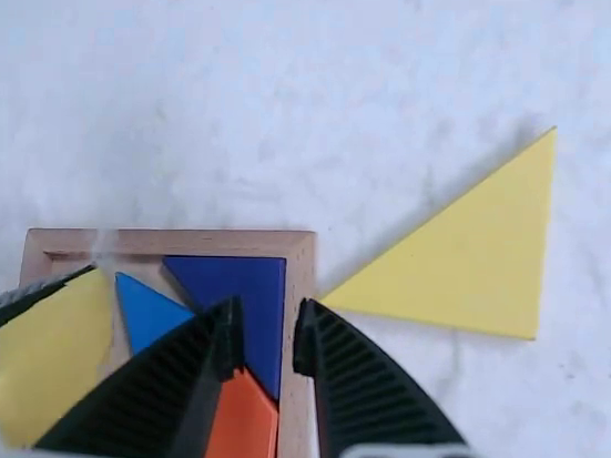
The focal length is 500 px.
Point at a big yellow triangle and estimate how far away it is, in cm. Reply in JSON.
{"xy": [467, 258], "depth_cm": 16.7}
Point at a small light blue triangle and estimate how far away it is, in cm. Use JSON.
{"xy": [146, 308], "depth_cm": 18.9}
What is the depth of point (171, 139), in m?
0.212
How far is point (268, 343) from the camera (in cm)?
17.6
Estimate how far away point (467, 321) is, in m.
0.163
